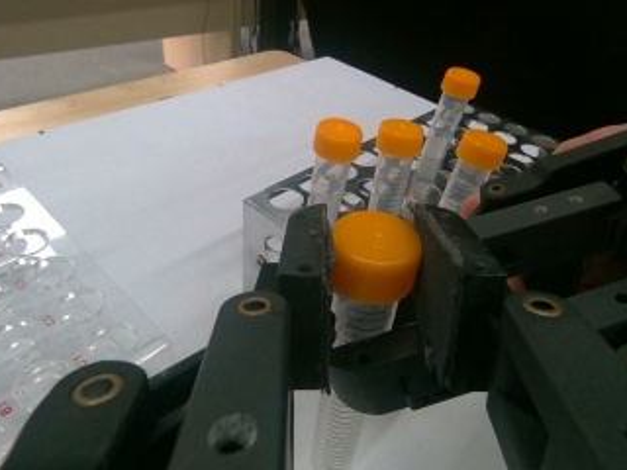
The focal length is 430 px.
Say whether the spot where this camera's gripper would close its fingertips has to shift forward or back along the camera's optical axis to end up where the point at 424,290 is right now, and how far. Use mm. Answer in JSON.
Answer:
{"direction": "back", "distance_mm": 20}

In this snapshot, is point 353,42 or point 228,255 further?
point 353,42

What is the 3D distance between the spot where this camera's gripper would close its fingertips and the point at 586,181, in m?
0.078

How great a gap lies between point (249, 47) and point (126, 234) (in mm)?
1740

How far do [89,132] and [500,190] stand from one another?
38.1 centimetres

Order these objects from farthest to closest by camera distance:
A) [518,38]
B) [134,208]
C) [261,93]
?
[518,38], [261,93], [134,208]

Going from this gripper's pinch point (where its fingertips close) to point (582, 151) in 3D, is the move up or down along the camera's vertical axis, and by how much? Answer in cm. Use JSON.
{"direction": "up", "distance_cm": 2.9}

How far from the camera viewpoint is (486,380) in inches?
3.16

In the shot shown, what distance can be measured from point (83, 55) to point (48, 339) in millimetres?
2497

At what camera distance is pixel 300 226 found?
9.4 centimetres

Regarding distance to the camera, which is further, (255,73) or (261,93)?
(255,73)

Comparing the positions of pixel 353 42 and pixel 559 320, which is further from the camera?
pixel 353 42

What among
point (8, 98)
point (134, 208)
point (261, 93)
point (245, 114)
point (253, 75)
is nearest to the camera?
point (134, 208)

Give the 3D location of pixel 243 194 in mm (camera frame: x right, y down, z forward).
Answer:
(-57, -33, 352)

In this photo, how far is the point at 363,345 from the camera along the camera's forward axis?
10.2 cm

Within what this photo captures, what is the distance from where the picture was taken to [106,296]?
0.175 meters

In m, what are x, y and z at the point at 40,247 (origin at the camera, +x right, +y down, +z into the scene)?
(-0.121, 0.006, 0.191)

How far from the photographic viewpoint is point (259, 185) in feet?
1.197

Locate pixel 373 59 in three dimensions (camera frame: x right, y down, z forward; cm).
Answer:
(18.7, -54.5, 131.4)

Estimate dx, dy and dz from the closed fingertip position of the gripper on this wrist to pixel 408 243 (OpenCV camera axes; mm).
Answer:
(7, 0, -19)

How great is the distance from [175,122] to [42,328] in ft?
1.002

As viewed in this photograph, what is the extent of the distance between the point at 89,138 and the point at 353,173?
0.266 metres

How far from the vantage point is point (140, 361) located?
0.153 m

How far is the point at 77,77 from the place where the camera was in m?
2.005

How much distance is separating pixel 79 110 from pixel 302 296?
19.10 inches

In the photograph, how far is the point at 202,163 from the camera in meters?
0.380

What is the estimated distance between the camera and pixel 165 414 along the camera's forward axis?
0.213 feet
